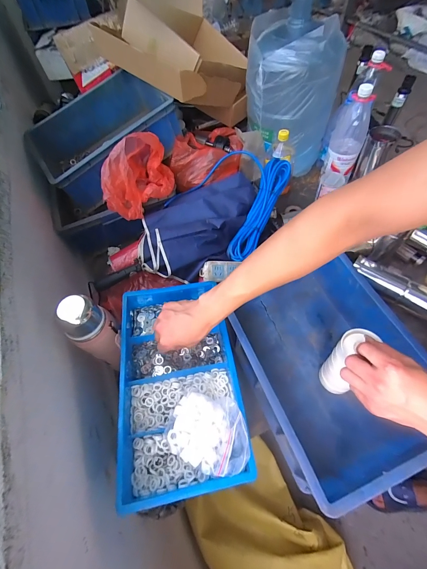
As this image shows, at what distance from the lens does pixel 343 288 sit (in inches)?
24.70

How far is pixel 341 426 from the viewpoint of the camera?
56.5 centimetres

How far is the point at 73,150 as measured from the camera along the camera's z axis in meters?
0.898

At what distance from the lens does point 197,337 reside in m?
0.453

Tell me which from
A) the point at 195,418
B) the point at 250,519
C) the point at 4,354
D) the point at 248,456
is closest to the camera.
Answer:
the point at 4,354

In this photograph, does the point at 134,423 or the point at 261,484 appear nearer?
the point at 134,423

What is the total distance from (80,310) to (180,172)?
573mm

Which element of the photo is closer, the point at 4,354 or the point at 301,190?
the point at 4,354

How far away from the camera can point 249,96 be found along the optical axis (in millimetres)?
821

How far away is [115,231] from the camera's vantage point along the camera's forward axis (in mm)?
790

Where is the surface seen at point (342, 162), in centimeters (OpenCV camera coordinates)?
(39.8, -38.0, 80.8)

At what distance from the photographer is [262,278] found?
0.384 m

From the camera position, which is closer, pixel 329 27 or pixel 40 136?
pixel 329 27

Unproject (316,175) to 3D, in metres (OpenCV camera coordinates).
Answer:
(0.381, -0.409, 0.973)

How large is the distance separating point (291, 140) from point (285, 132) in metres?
0.092

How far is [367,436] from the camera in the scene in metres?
0.547

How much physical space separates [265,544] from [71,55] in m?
1.669

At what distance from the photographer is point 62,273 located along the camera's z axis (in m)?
0.672

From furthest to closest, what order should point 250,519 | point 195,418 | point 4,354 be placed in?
point 250,519, point 195,418, point 4,354

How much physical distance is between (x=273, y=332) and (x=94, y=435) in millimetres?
428

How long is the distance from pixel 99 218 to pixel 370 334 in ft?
2.309

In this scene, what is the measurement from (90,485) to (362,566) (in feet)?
3.388

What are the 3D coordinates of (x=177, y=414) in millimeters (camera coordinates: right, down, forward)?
(-60, 209, 447)
